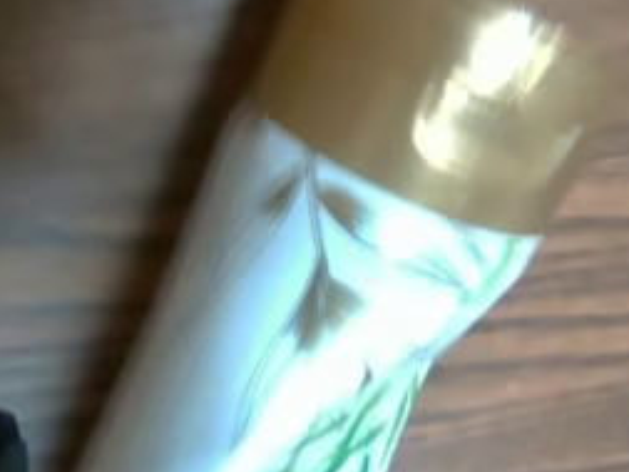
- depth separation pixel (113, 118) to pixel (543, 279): 1.3 inches
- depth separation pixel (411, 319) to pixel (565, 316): 2.4 inches
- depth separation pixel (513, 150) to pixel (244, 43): 1.1 inches
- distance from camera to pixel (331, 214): 4.1 inches
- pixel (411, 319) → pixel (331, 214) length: 0.7 inches
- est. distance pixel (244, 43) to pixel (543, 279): 3.1 inches
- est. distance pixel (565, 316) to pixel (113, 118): 4.0 inches
